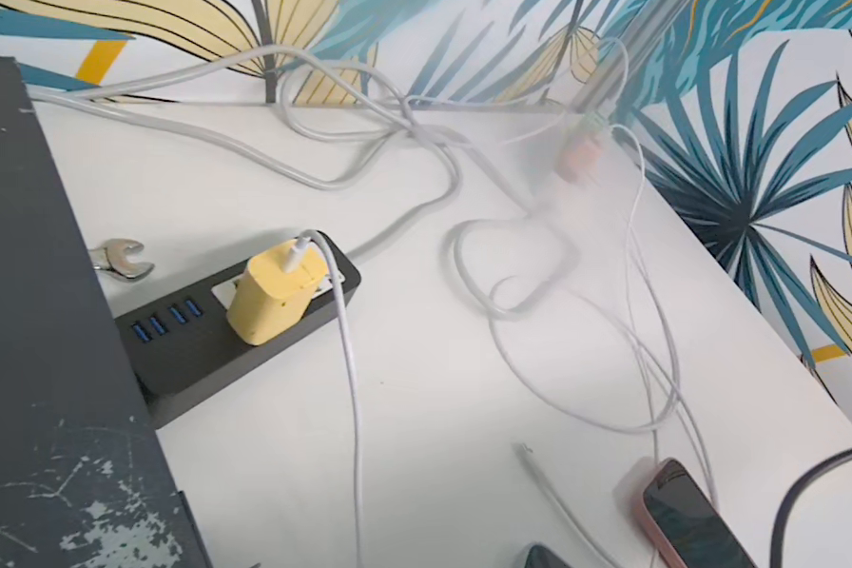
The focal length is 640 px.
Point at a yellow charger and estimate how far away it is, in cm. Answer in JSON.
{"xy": [280, 281], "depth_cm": 33.0}
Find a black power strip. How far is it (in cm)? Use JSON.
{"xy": [185, 352], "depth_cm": 32.6}
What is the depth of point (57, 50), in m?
0.42
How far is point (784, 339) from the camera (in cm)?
83.9
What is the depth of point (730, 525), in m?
0.52
